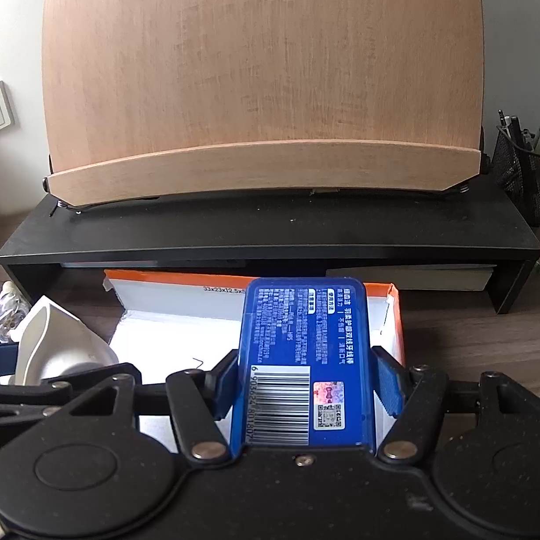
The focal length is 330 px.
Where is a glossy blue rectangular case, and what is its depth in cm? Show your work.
Pixel: (303, 355)
Edge pixels: (238, 367), (370, 363)
Size in the image = sqrt((370 - 238)^2 + (367 - 363)^2) = 132 px
Actual size: about 5.0 cm
Distance = focal length * actual size / size in the image = 330 * 5.0 / 132 = 12.5 cm
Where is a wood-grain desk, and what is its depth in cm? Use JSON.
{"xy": [523, 342], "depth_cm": 22.7}
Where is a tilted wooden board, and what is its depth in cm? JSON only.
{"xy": [259, 78], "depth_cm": 20.5}
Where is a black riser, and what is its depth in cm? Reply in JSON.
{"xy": [259, 237], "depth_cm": 21.3}
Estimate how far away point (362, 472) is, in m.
0.051
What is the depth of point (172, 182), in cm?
23.4
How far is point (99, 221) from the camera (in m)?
0.239
